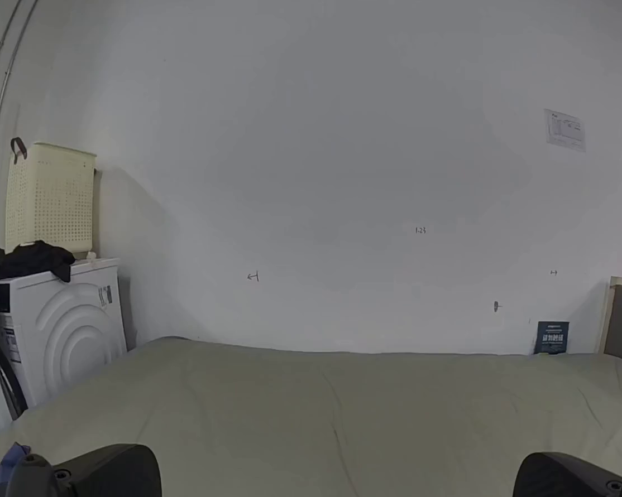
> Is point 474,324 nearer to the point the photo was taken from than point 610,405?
No
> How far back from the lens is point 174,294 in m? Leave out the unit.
1.289
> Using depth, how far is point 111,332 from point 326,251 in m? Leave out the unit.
0.938
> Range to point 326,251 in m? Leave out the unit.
1.189
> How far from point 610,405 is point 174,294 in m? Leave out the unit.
1.626
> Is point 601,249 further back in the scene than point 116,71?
No
